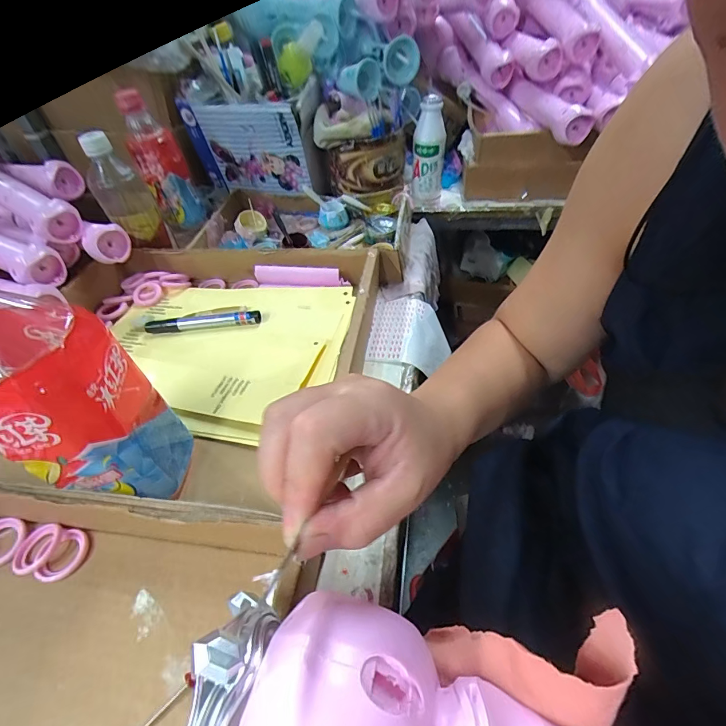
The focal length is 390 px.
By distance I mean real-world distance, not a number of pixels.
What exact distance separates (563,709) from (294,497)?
13.6 cm

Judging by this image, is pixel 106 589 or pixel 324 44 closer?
pixel 106 589

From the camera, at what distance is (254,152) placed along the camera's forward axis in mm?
593

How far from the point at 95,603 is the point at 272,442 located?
0.780ft

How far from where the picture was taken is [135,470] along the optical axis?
0.931ft

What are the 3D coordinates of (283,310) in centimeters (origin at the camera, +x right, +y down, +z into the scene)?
(-9.7, -6.4, 48.1)

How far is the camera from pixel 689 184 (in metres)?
0.168

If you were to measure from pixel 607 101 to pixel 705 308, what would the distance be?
0.540 metres

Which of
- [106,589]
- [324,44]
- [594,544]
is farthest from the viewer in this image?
[324,44]

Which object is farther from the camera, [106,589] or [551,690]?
[106,589]

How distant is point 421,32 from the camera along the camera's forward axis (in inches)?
25.85

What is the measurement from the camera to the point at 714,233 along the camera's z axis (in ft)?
0.526

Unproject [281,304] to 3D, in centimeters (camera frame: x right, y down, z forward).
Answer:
(-10.1, -7.2, 48.7)

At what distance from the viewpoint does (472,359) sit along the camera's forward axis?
311mm

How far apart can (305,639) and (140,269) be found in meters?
0.550

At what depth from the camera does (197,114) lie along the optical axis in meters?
0.536

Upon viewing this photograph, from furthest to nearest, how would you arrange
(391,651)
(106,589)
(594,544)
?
(106,589)
(594,544)
(391,651)

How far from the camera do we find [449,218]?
0.664 metres

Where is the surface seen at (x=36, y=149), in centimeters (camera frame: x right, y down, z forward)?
(-51.1, -33.4, 61.3)

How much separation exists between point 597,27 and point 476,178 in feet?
0.774

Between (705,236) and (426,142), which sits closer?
(705,236)

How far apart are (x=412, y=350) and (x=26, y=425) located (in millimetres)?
331

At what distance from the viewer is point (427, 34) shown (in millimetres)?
680
